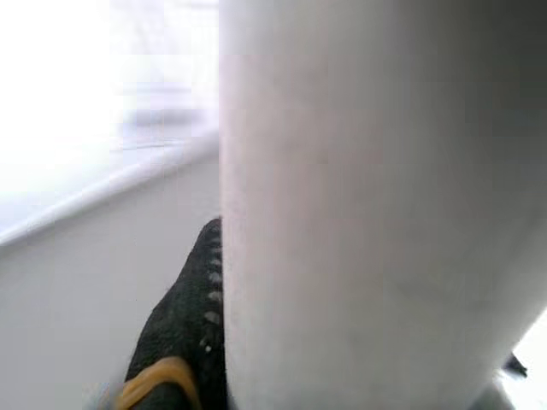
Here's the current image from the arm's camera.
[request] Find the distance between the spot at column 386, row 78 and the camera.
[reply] 43 mm.
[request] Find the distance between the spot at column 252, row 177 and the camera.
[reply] 58 mm.
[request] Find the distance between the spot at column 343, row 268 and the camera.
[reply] 49 mm.
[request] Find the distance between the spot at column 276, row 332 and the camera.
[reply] 62 mm.
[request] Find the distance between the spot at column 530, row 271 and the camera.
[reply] 49 mm.
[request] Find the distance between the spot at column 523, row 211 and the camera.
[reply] 44 mm.
